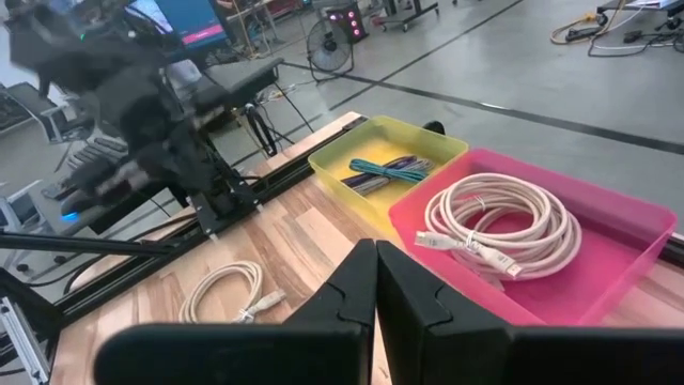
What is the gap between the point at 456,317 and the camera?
6.2 cm

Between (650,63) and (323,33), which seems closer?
(650,63)

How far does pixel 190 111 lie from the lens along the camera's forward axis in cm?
40.4

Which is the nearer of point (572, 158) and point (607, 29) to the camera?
point (572, 158)

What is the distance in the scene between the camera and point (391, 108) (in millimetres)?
2887

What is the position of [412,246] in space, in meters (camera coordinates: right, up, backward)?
(0.094, -0.071, -0.486)

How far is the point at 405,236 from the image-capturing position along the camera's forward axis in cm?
48.3

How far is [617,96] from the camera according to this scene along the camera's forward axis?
2063 millimetres

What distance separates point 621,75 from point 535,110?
0.593 m

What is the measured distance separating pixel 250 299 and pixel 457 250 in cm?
30.1

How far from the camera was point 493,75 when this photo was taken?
2780 mm

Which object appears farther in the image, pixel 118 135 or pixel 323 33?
pixel 323 33

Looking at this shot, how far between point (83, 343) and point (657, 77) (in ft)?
9.521

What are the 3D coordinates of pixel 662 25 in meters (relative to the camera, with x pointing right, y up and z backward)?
(2.280, 1.218, -2.513)

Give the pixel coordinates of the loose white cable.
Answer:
[230, 291]

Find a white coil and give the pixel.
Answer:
(497, 229)

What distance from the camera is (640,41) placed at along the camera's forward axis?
8.048ft

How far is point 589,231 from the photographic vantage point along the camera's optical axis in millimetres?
430

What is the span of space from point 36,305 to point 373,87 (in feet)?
10.240
